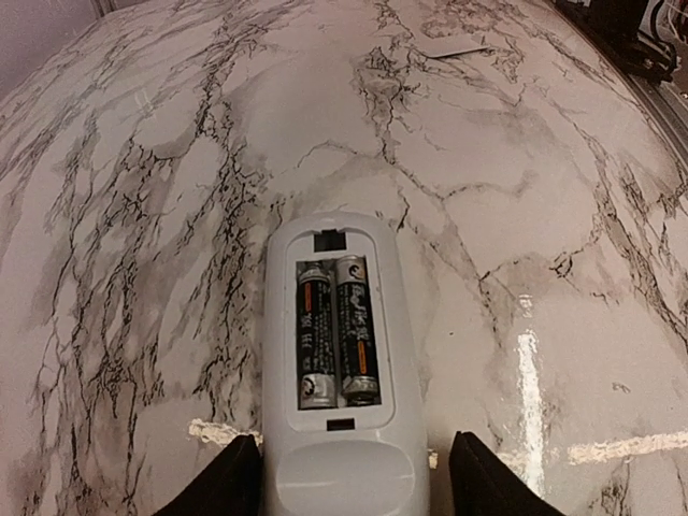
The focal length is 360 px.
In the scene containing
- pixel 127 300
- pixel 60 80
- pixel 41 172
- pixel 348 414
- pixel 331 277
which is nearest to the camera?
pixel 348 414

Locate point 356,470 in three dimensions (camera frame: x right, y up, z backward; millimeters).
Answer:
(1, -48, -76)

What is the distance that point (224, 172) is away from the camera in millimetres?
164

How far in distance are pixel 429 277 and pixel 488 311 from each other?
0.080 feet

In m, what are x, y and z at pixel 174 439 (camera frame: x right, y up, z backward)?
(-0.057, -0.056, -0.099)

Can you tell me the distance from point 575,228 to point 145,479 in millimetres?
193

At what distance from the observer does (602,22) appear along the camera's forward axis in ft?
0.854

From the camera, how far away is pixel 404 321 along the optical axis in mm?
104

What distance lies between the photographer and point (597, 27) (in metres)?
0.270

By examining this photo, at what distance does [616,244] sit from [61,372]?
24.3 cm

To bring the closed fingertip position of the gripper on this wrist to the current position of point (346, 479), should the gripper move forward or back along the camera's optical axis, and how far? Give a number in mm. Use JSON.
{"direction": "back", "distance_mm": 18}

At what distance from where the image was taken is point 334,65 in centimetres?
21.8

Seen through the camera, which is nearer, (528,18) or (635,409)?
(635,409)

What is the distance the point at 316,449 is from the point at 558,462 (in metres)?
0.077

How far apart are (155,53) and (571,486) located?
412mm

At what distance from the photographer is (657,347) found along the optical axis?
0.106m

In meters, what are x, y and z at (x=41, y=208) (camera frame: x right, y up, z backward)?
(-0.187, 0.035, -0.163)

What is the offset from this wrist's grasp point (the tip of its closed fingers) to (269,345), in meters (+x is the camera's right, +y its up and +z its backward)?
(-0.025, 0.030, -0.009)

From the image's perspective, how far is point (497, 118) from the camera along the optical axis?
7.14 inches

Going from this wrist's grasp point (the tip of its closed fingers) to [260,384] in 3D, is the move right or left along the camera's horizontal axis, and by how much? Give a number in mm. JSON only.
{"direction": "left", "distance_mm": 30}

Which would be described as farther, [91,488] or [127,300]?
[127,300]

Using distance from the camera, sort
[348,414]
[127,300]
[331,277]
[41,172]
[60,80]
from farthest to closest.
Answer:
1. [60,80]
2. [41,172]
3. [127,300]
4. [331,277]
5. [348,414]

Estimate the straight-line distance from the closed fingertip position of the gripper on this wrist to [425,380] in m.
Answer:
0.032

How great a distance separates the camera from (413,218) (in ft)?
0.470

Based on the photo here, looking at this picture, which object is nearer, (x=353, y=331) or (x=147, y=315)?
(x=353, y=331)

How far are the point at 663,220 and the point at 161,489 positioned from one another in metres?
0.249

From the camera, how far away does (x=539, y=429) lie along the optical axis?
97 mm
